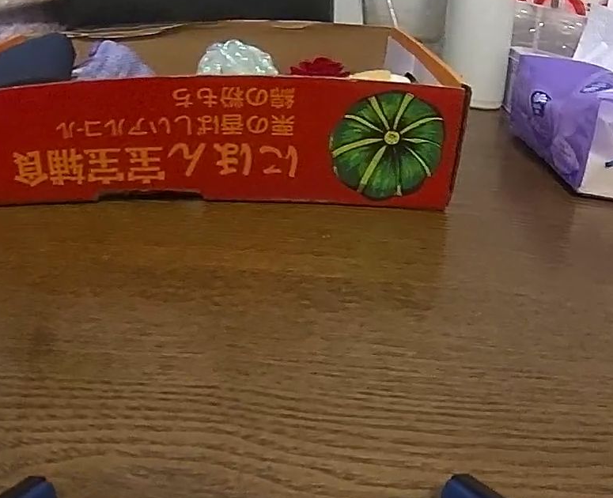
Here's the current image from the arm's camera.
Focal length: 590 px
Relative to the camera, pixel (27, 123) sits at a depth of 28 centimetres.
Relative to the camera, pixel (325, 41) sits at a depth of 48 centimetres.
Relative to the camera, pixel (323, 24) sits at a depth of 47 centimetres.
